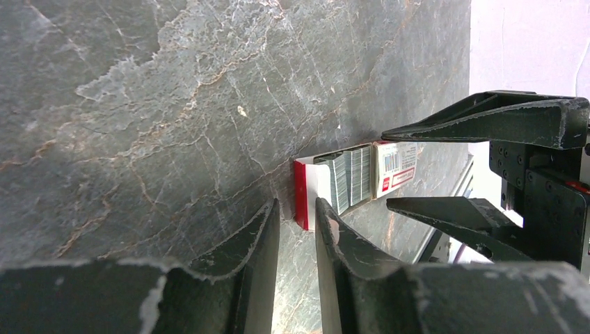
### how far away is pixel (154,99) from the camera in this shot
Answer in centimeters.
10.2

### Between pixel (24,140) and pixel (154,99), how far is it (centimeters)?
3.7

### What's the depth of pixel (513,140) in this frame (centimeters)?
16.2

